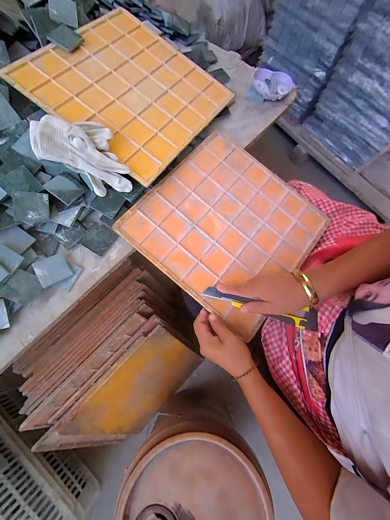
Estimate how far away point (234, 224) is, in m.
0.394
